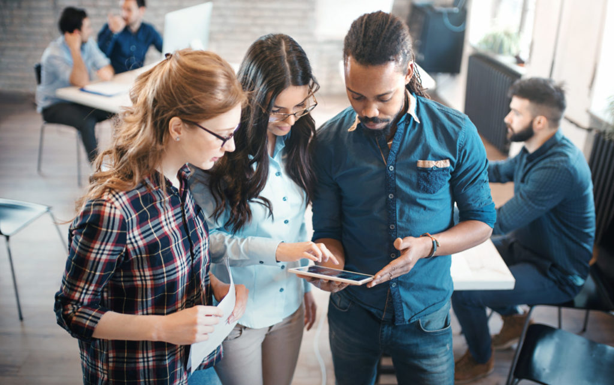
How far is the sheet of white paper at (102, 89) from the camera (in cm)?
372.5
